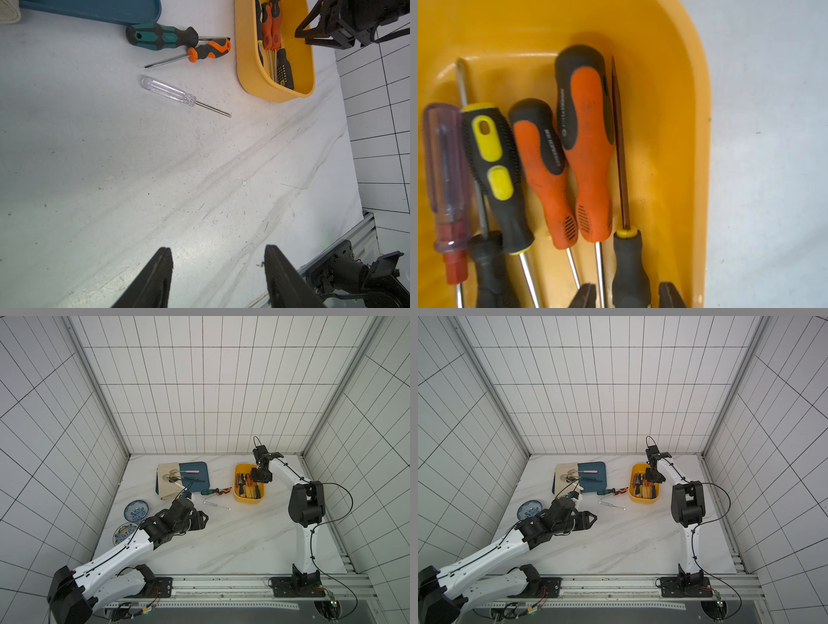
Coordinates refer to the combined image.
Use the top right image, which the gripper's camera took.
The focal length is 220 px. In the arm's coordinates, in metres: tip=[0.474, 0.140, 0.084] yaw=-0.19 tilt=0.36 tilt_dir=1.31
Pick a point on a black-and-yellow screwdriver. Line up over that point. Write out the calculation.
Black-and-yellow screwdriver: at (631, 280)
Going straight down, the gripper lands at: (626, 251)
Gap right in the picture ≈ 0.004 m
Gap up in the picture ≈ -0.017 m
Picture right, in the arm's axes = (cos(yaw), sin(yaw)) = (cos(-0.19), sin(-0.19)) = (0.982, -0.189)
Picture up, in the arm's axes = (-sin(yaw), cos(yaw)) = (0.189, 0.982)
Move = gap right × picture right + gap up × picture up = 0.004 × (0.982, -0.189) + (-0.017) × (0.189, 0.982) = (0.001, -0.017) m
New position = tip + move = (0.474, 0.140) + (0.001, -0.017) = (0.475, 0.123) m
Distance to move = √(0.001² + (-0.017)²) = 0.017 m
Lined up before moving (within 0.02 m)? 0.017 < 0.02, so yes
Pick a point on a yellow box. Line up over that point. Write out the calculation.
Yellow box: at (696, 106)
Going straight down, the gripper lands at: (626, 251)
Gap right in the picture ≈ 0.025 m
Gap up in the picture ≈ 0.073 m
Picture right, in the arm's axes = (cos(yaw), sin(yaw)) = (cos(-0.19), sin(-0.19)) = (0.982, -0.189)
Picture up, in the arm's axes = (-sin(yaw), cos(yaw)) = (0.189, 0.982)
Move = gap right × picture right + gap up × picture up = 0.025 × (0.982, -0.189) + 0.073 × (0.189, 0.982) = (0.038, 0.067) m
New position = tip + move = (0.474, 0.140) + (0.038, 0.067) = (0.512, 0.207) m
Distance to move = √(0.038² + 0.067²) = 0.077 m
Lined up before moving (within 0.02 m)? 0.077 ≥ 0.02, so no
